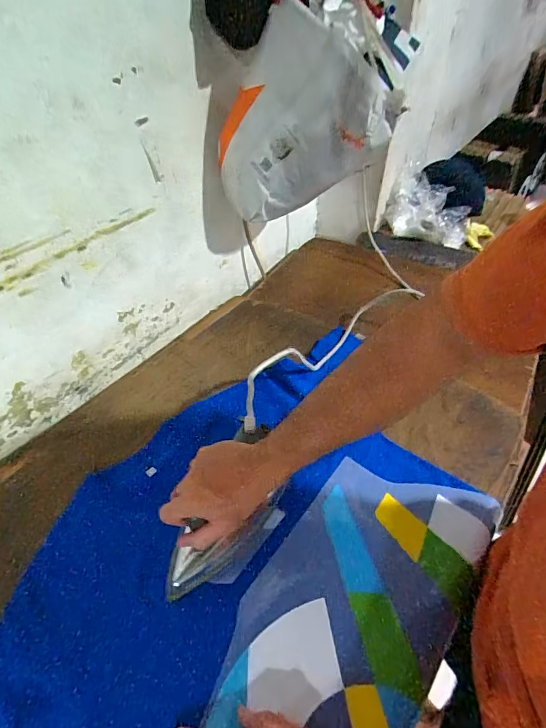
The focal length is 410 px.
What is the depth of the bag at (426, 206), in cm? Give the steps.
Opposite edges: (388, 201), (468, 218)
Real size ≈ 20.9 cm
Size in the image = √((468 − 388)² + (218 − 201)²) = 82 px
Depth = focal length × real size ÷ size in the image = 410 × 20.9 ÷ 82 = 104.5 cm
